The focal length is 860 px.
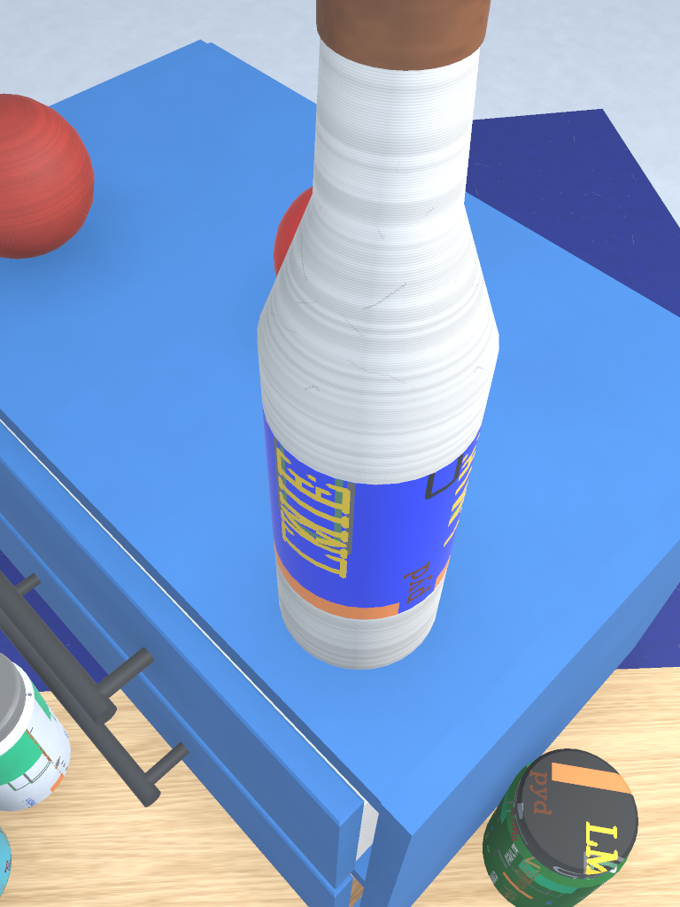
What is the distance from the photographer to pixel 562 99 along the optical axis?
2480mm

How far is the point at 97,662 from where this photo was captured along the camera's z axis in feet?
1.864

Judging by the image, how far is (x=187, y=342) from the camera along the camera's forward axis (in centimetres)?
40.0

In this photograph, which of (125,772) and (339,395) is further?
(125,772)

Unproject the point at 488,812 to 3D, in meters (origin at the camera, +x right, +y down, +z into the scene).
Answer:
(0.087, 0.211, 0.504)

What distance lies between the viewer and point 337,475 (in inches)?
8.37

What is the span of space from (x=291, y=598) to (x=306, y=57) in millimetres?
2627

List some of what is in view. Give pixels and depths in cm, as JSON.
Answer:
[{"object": "bottle", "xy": [378, 334], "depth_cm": 18.2}]

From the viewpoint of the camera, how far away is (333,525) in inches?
9.11

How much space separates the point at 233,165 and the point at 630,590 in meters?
0.316

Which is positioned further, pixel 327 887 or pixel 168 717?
pixel 168 717

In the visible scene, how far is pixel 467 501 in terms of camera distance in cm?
34.9

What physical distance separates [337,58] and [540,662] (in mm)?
226

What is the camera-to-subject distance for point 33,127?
1.268ft

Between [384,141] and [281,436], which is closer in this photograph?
[384,141]

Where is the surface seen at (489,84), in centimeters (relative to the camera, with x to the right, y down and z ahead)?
(43.9, -108.5, 252.2)

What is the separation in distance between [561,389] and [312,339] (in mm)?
225

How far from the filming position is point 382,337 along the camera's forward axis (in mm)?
182
